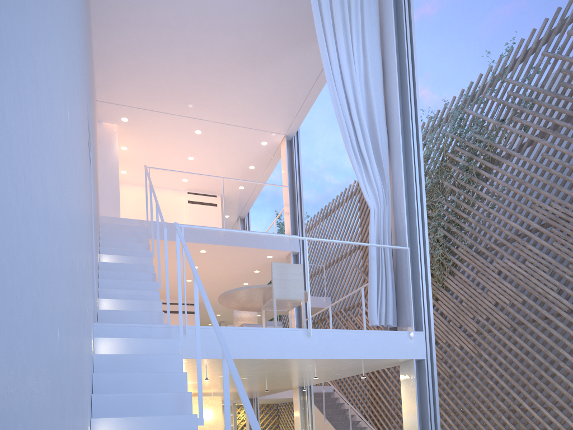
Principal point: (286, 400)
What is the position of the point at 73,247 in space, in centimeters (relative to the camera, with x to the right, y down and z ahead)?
(-52, -37, 112)

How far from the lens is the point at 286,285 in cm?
262

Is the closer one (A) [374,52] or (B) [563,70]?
(A) [374,52]

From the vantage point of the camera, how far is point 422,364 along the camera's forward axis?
2.76 metres

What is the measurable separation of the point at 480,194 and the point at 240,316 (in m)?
2.74

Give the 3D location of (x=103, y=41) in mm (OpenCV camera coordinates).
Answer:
(-1339, -2621, 3363)

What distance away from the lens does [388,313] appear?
2.78 metres

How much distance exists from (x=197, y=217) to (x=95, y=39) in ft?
7.50

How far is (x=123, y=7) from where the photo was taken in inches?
122

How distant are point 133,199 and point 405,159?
11.9 ft

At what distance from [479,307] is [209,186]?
11.1 ft

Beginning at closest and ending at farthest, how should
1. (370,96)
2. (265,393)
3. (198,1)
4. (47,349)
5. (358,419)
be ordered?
1. (47,349)
2. (370,96)
3. (198,1)
4. (265,393)
5. (358,419)

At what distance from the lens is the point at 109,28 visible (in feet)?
10.7

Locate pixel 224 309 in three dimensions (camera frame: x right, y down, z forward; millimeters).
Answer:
(-894, -1313, 6657)

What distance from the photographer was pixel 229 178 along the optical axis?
4308mm

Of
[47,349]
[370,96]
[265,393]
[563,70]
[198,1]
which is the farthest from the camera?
[265,393]

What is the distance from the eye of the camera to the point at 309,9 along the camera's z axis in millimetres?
3185

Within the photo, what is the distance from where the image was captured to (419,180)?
9.28 ft

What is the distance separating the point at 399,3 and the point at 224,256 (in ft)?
7.85

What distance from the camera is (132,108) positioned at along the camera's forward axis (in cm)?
409

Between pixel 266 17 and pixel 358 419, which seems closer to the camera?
pixel 266 17

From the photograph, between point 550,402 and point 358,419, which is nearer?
point 550,402

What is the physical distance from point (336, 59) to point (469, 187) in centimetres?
224
